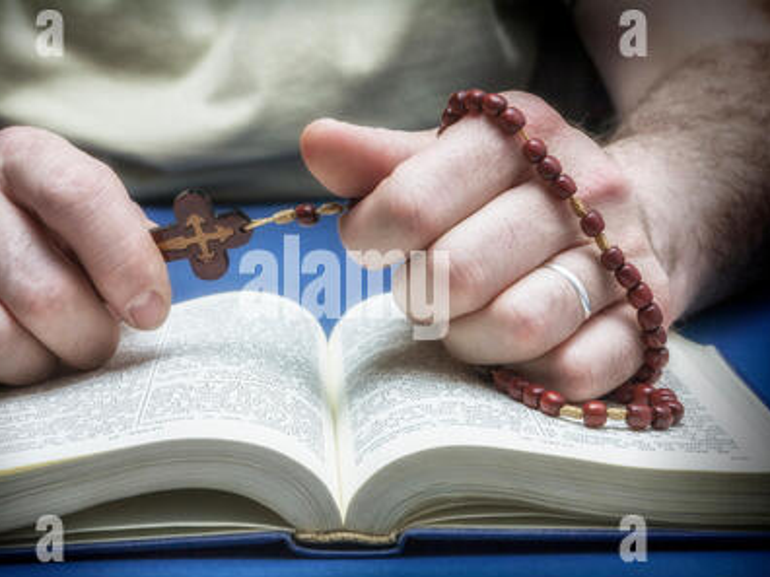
How much length does the silver ring have? I need it in millimetres. Return JSON.
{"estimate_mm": 21}
Could you tell me how far apart the bead string at (613,261) and the silver ring at (574,284) really are? I need it in millimetres. Return JSON.
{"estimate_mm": 17}
